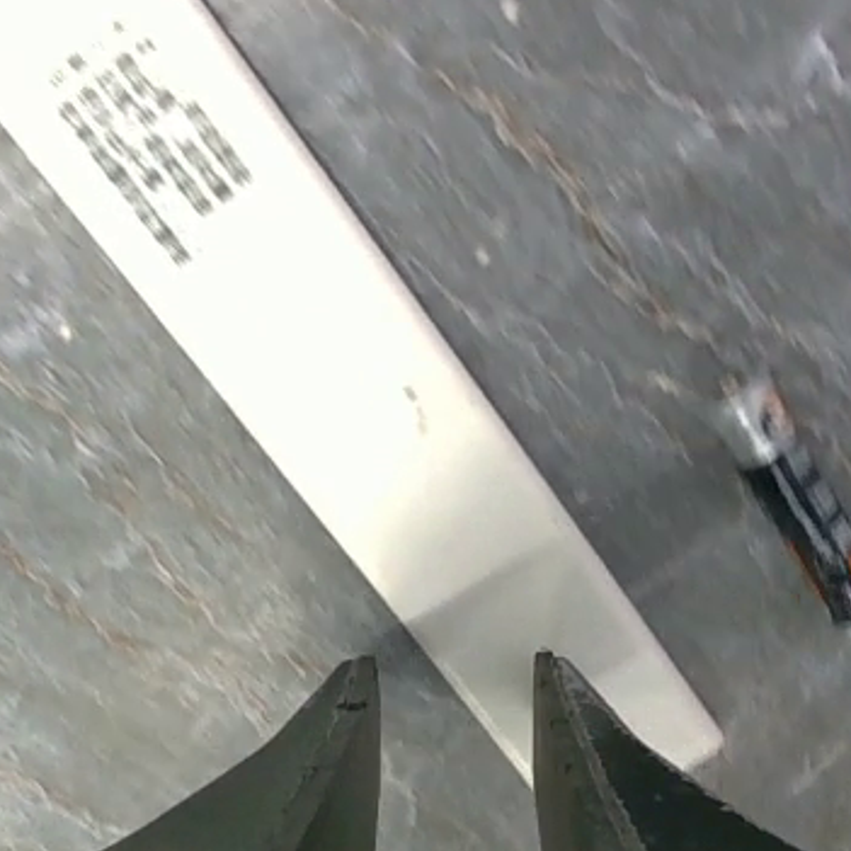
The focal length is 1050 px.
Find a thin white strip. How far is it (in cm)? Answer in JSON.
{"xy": [95, 56], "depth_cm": 12.6}
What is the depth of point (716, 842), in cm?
8.1
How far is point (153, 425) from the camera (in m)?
0.144
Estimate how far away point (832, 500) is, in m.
0.140
